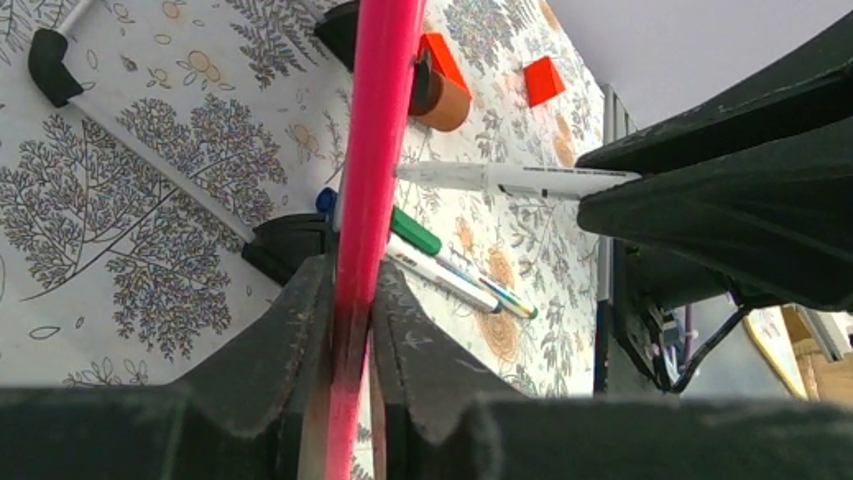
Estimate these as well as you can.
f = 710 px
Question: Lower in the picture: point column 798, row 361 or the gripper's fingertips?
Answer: point column 798, row 361

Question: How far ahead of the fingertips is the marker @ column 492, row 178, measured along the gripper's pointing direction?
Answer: approximately 0.058 m

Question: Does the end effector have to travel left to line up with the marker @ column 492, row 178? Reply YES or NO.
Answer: NO

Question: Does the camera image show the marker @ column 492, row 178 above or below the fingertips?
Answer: above

